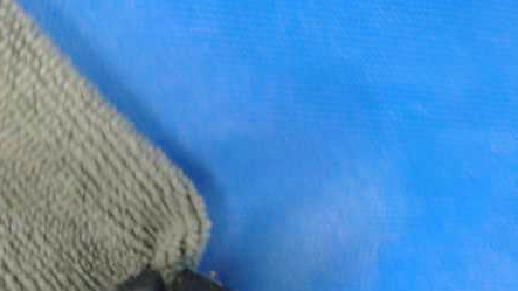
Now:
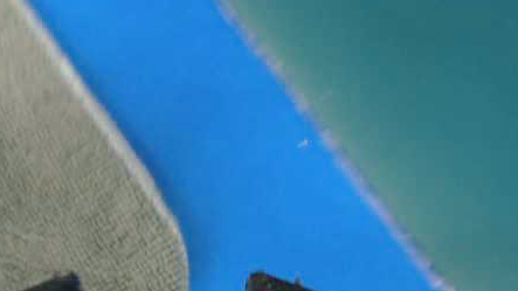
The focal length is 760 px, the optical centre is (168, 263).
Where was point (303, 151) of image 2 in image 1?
out of view
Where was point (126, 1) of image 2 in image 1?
out of view
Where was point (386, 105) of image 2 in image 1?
out of view
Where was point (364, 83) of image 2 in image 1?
out of view
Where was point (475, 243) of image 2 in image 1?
out of view
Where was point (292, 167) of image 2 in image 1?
out of view
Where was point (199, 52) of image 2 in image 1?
out of view
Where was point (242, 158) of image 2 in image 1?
out of view
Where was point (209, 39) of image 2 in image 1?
out of view
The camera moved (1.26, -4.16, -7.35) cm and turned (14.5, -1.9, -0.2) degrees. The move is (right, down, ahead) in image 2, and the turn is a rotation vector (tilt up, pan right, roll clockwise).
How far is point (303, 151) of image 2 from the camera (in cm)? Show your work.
Same point in image 1: out of view, so can't triangulate
Depth by eye ~ 27.2 cm
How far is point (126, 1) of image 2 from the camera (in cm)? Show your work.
Same point in image 1: out of view, so can't triangulate
Depth by eye ~ 26.9 cm
